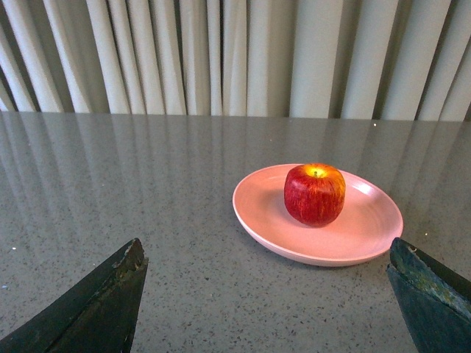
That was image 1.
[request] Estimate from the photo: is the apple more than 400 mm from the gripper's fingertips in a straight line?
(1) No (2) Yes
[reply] 1
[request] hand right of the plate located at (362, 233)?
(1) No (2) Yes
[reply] 1
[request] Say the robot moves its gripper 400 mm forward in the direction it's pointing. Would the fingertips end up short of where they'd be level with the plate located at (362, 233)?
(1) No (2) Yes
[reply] 1
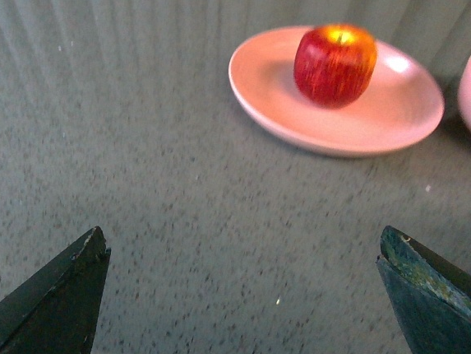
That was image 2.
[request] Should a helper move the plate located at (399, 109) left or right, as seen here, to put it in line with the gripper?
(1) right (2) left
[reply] 2
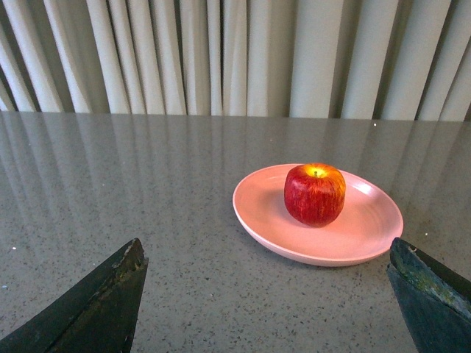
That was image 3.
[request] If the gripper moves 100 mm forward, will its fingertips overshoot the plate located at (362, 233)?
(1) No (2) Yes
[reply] 1
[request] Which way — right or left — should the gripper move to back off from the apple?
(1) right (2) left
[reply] 2
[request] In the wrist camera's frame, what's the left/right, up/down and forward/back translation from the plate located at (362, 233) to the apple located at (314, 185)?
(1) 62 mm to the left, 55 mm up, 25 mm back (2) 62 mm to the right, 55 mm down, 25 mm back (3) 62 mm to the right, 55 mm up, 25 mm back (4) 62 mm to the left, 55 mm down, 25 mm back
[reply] 1
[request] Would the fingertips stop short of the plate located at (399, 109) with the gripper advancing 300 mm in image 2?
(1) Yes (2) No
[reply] 2
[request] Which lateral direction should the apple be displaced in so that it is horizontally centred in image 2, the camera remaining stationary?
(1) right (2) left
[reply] 2
